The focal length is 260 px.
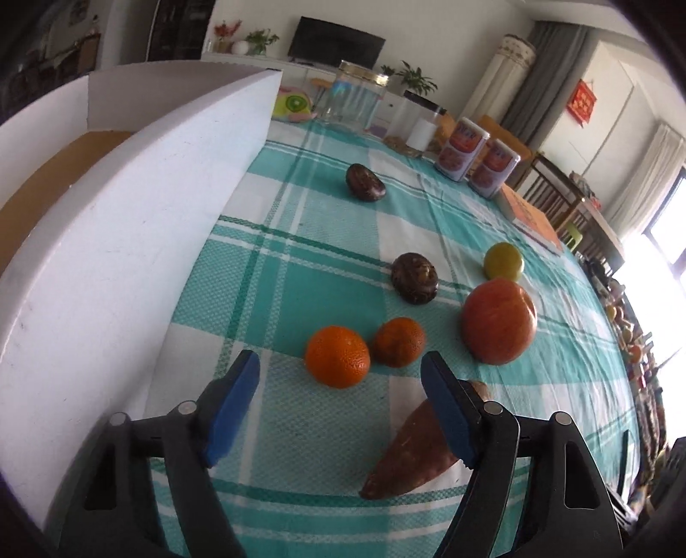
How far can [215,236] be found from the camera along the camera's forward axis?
0.177m

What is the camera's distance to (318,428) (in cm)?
12.3

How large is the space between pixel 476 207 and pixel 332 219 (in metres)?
0.308

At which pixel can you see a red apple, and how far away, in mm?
[500, 326], 160 mm

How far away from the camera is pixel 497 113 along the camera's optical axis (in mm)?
1854

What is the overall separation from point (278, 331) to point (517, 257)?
0.830 feet

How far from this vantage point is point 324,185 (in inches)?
10.54

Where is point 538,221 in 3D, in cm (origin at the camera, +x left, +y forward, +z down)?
(-45.0, 46.4, -14.2)

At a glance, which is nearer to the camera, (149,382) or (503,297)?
(149,382)

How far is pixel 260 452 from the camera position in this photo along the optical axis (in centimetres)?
10.6

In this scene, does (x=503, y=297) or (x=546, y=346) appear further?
(x=546, y=346)

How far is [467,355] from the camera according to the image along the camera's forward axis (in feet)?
0.610

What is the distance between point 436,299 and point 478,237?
17.3 cm

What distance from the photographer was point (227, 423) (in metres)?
0.071

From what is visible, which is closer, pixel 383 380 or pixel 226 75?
pixel 383 380

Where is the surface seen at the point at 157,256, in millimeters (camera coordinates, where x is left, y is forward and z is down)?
(79, 95, -12)

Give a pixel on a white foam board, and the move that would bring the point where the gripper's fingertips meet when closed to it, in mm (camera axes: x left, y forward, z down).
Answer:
[128,241], offset (70, -64, -49)

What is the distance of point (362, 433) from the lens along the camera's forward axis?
128 millimetres

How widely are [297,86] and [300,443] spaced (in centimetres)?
274.1

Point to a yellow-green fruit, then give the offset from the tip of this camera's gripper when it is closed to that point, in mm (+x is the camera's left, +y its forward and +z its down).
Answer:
(504, 261), offset (-176, 113, -60)
